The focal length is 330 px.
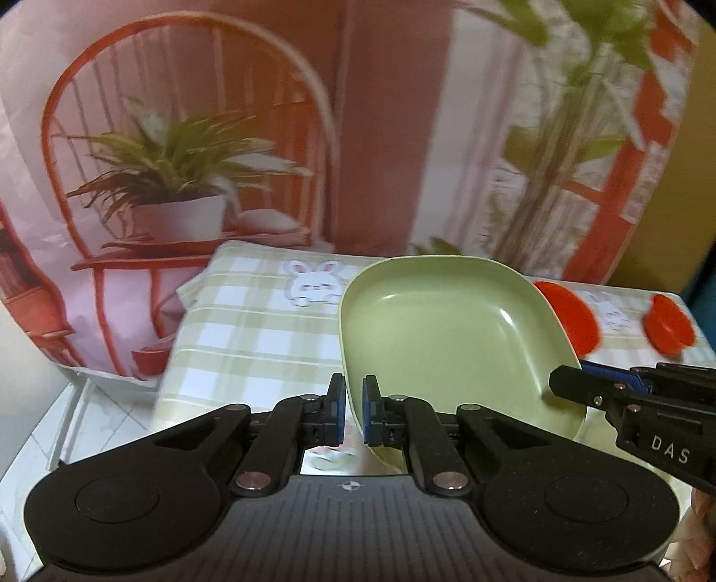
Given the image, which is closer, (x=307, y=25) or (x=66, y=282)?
(x=307, y=25)

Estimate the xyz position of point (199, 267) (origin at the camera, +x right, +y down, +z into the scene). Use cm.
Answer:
(-22.9, -4.9, 47.1)

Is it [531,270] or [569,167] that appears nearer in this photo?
[569,167]

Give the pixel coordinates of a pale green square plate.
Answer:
[452, 331]

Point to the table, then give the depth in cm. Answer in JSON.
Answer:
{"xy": [251, 323], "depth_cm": 33.7}

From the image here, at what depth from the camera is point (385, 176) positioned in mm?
369

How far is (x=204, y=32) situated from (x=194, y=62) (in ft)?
0.11

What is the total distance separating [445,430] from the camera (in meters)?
0.08

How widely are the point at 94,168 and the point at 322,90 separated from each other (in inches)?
11.63

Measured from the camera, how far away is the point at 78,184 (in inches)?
12.12

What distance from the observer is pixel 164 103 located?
0.26 metres

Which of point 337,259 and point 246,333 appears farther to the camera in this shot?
point 337,259

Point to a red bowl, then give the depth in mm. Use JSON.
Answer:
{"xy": [571, 320], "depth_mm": 337}

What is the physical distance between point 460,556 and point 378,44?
0.34 metres

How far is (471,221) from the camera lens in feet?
1.36

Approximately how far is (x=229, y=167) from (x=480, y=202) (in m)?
0.31

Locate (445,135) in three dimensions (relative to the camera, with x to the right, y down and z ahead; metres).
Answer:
(0.105, -0.179, 0.321)

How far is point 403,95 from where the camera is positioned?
0.927 ft

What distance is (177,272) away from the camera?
471 mm

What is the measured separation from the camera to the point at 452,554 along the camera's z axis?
3.9cm
